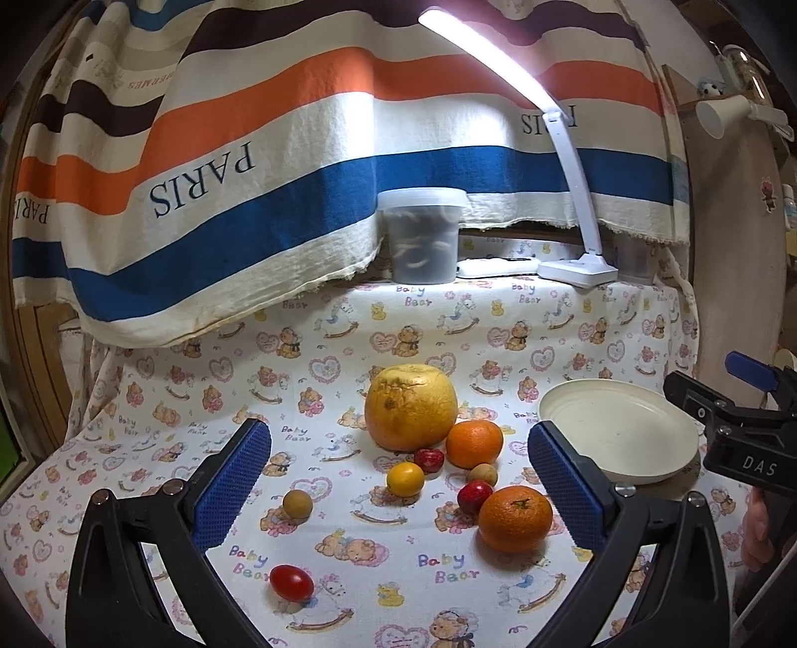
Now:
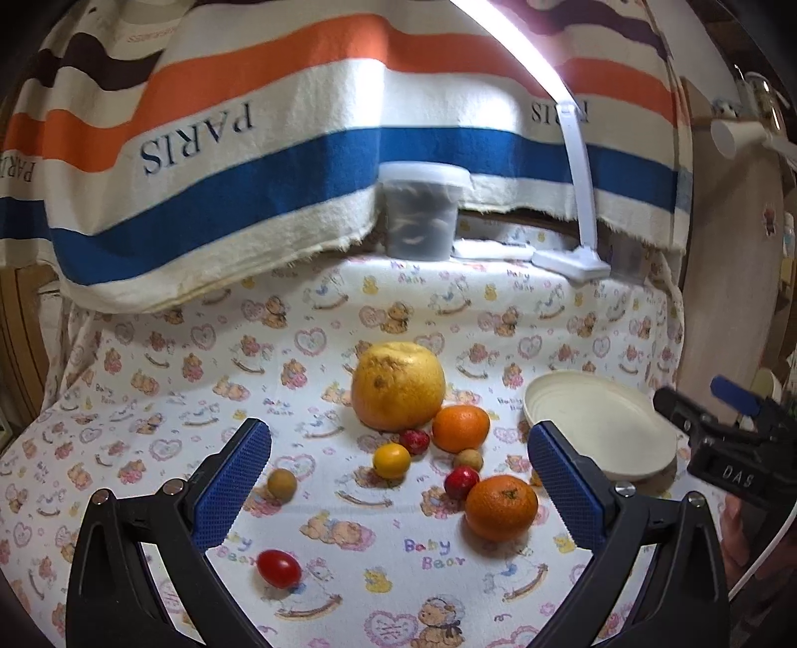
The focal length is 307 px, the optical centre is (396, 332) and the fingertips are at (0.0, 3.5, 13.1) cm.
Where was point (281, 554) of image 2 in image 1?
[294, 569]
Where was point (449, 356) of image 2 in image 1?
[462, 375]
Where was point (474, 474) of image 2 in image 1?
[488, 488]
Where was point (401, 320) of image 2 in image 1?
[411, 343]
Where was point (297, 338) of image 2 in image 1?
[312, 367]
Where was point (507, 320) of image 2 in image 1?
[516, 334]
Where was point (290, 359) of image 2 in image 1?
[306, 387]
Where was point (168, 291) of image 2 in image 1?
[184, 326]
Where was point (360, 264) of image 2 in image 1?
[368, 292]
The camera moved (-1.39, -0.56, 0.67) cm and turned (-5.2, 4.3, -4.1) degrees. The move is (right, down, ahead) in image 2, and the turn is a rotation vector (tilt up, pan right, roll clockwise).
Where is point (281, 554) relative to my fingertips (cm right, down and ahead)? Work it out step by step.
Same point in image 1: (294, 569)
Lens distortion: too large to triangulate
Estimated depth ≈ 13.4 cm
Right of the camera ≈ -6.7 cm
Down from the camera ≈ 12.8 cm
From the fingertips = (right, down, depth) - fingertips = (-6.7, 12.8, 13.4) - (0.0, 3.5, 13.1) = (-6.7, 9.3, 0.3) cm
Would the fingertips close on that exact spot? no
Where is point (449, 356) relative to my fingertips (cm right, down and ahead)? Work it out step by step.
Same point in image 1: (462, 375)
Lens distortion: small
Corrected for the turn = (462, 375) rotated by (5.2, -4.3, 4.1) degrees = (436, 350)
Disparity in x = 436 - 449 = -13 px
Pixels from centre = 436 - 396 = 40 px
Depth = (focal length * move right - pixels from centre * move ahead) / disparity = (307 * (-1.39) - 40 * 0.67) / (-13) = (-426.73 - 26.8) / (-13) = -453.53 / (-13) = 34.9 cm
Right of the camera = (x - centre x) * depth / focal length = (449 - 396) * 34.9 / 307 = 6.0 cm
Down from the camera = (y - centre y) * depth / focal length = (356 - 332) * 34.9 / 307 = 2.7 cm
From the fingertips = (right, down, depth) - fingertips = (6.0, 2.7, 34.9) - (0.0, 3.5, 13.1) = (6.0, -0.8, 21.8) cm
Would the fingertips close on that exact spot? no
